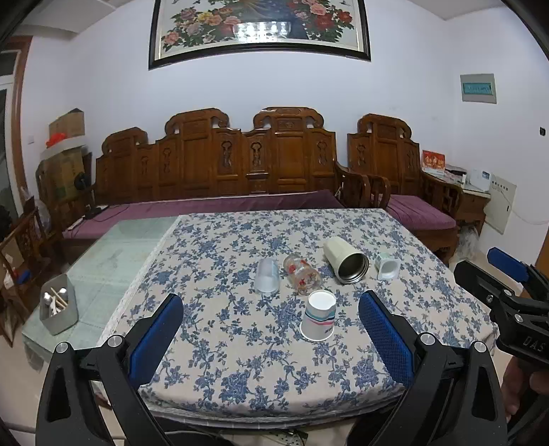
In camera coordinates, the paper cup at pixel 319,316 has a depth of 35 cm.
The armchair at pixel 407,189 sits 159 cm from the camera.
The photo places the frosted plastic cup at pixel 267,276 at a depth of 49 cm.
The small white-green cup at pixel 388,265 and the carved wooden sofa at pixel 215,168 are 138 cm apart.
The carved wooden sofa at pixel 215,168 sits 156 cm from the camera.
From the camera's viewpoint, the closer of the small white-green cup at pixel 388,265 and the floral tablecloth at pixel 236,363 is the floral tablecloth.
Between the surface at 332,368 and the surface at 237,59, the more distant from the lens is the surface at 237,59.
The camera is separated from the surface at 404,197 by 151 cm.
